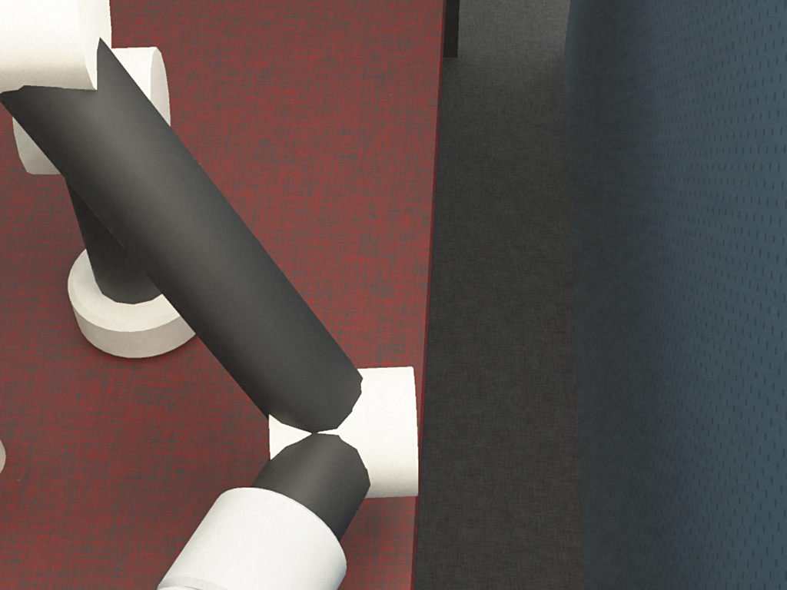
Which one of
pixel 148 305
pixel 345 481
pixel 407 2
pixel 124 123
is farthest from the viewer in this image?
pixel 407 2

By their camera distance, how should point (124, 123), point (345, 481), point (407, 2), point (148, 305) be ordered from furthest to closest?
1. point (407, 2)
2. point (148, 305)
3. point (345, 481)
4. point (124, 123)

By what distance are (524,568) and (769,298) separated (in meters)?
0.901

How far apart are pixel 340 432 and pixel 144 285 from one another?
0.695 ft

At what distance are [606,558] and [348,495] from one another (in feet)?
2.545

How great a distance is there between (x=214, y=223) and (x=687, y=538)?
48.3cm

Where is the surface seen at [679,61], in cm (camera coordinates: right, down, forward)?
(22.8, -18.6, 101.1)

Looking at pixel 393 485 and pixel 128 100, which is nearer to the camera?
pixel 128 100

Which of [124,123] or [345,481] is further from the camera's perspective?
[345,481]

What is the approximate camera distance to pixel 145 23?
39.83 inches

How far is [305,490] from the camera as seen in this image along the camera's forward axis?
0.596 metres

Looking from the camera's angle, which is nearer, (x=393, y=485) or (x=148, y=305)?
(x=393, y=485)

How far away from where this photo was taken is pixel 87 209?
2.367ft

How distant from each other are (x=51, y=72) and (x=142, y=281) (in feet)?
0.889

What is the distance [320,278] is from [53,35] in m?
0.363

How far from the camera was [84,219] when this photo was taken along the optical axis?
0.732m

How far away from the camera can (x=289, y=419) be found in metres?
0.617

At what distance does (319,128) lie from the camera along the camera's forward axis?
93.3 cm

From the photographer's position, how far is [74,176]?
54.7 cm

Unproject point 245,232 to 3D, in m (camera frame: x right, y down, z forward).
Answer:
(-0.069, -0.029, 0.587)

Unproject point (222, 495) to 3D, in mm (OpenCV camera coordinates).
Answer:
(-81, 95, 597)

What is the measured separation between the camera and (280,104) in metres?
0.950

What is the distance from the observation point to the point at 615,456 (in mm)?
1285
